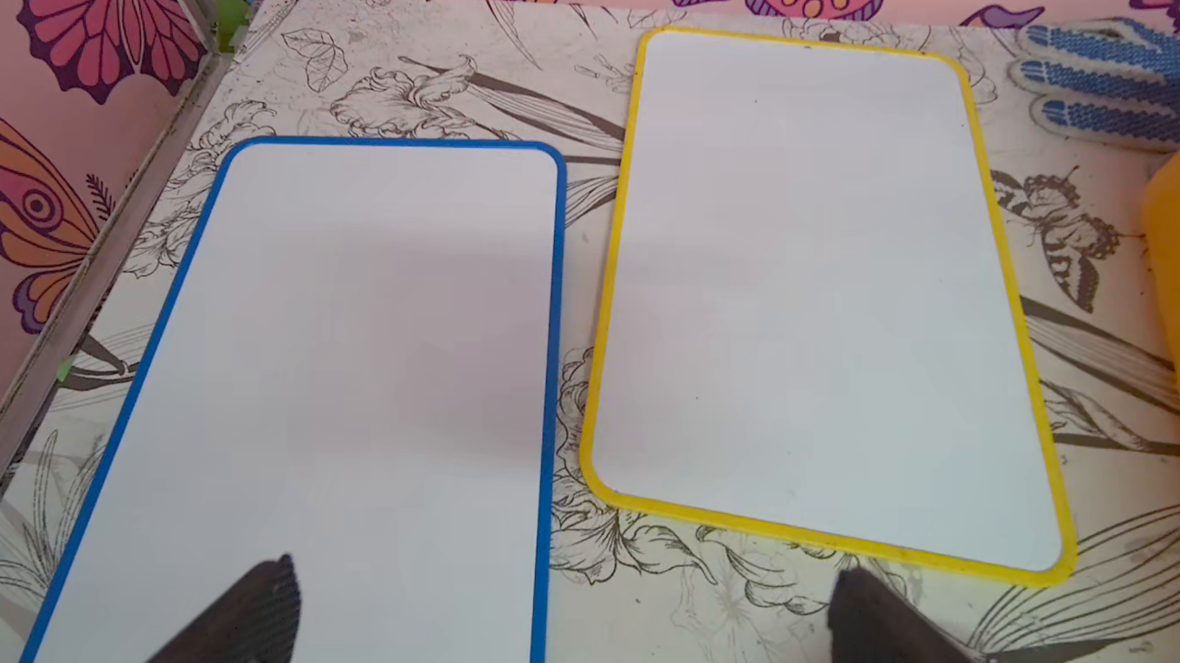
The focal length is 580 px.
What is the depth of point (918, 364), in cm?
29.0
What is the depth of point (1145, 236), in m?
0.32
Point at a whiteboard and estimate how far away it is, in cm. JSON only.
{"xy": [335, 428], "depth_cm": 28.2}
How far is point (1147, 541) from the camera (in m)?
0.25
